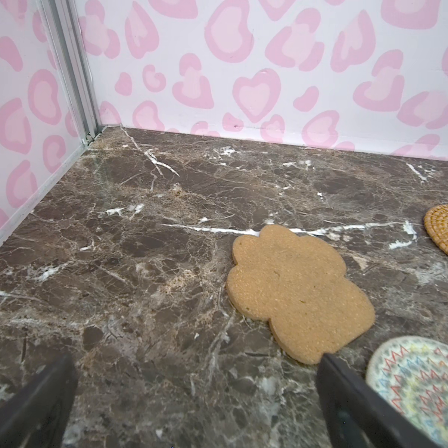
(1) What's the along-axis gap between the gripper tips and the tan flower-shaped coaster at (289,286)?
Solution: ~11.0 centimetres
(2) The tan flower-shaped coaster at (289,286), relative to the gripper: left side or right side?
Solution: right
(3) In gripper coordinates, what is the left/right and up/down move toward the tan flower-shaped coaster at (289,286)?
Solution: 8.5 centimetres to the right, 5.6 centimetres down
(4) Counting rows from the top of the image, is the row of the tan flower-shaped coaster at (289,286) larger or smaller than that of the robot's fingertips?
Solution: smaller
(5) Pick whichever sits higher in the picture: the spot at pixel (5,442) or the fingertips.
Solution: the fingertips
